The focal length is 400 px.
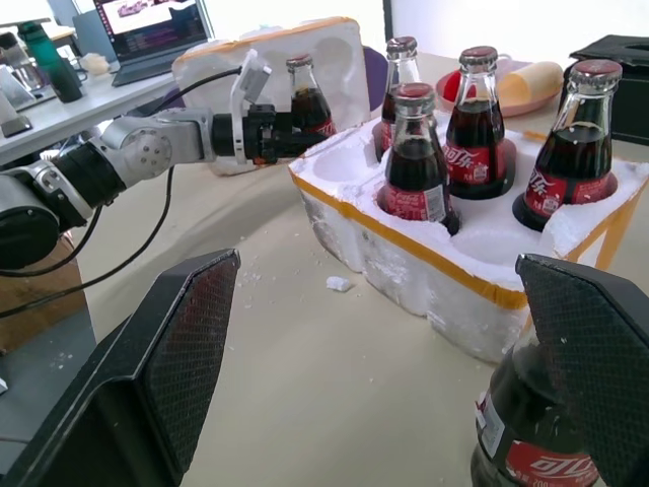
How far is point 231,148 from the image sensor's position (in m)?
0.45

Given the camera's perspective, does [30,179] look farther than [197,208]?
No

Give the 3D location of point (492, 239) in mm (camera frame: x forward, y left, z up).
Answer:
(304, -131, 2)

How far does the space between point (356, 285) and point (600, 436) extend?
32.5cm

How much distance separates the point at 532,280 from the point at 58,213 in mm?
406

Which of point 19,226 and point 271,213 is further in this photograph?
point 271,213

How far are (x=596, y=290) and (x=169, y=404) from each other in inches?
3.05

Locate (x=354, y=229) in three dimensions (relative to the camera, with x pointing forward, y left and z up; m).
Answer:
(0.338, -0.029, 0.011)

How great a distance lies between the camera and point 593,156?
0.868 ft

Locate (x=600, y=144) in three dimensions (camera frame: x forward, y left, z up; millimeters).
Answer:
(263, -187, 66)

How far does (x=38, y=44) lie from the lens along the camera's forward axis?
1180 millimetres

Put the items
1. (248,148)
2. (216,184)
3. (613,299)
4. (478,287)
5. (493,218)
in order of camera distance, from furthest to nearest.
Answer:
(216,184)
(248,148)
(493,218)
(478,287)
(613,299)

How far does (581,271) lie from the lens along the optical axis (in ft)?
0.27

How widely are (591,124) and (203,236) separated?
418 mm

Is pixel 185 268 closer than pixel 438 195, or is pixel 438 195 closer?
pixel 185 268

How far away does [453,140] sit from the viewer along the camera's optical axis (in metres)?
0.34

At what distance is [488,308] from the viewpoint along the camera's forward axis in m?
0.25

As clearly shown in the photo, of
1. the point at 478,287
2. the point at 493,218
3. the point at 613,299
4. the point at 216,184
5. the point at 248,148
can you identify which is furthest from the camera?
the point at 216,184

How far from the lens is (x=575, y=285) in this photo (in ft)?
0.26

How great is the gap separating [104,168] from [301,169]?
0.20 meters

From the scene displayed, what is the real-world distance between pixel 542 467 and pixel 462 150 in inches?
9.38

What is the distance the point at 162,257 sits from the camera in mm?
489

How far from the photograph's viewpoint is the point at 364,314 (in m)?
0.37
